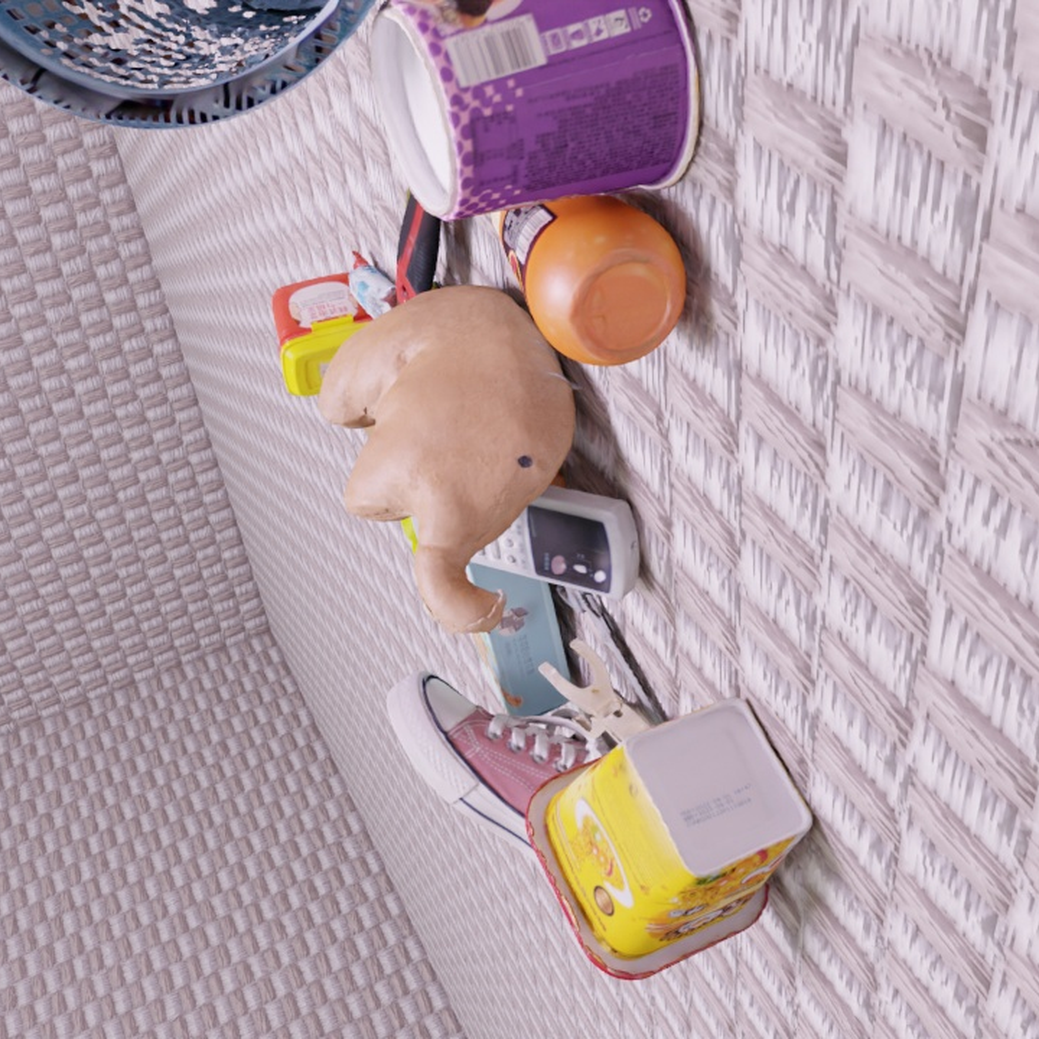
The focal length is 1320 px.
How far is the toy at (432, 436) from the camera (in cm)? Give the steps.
Edges: (449, 286), (451, 633)
Real span ≈ 18.9 cm
Apparent span = √((451 − 449)² + (633 − 286)²) = 347 px
Distance = focal length × real span ÷ apparent span = 1320 × 18.9 ÷ 347 = 71.9 cm
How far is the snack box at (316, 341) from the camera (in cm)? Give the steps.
Edges: (317, 277), (316, 395)
Real span ≈ 9.8 cm
Apparent span = √((317 − 316)² + (395 − 277)²) = 118 px
Distance = focal length × real span ÷ apparent span = 1320 × 9.8 ÷ 118 = 109.6 cm
